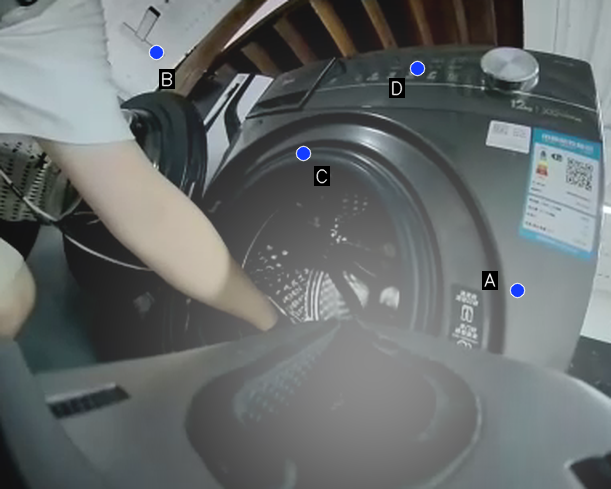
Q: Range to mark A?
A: Mark A sits about 13.8 centimetres away.
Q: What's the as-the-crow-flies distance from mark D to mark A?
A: Approximately 27.5 centimetres.
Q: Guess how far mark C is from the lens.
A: That's 30.0 centimetres.
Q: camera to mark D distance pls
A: 22.7 centimetres or so.
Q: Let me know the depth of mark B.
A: 341.6 centimetres from the camera.
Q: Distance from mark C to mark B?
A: ~548.8 centimetres
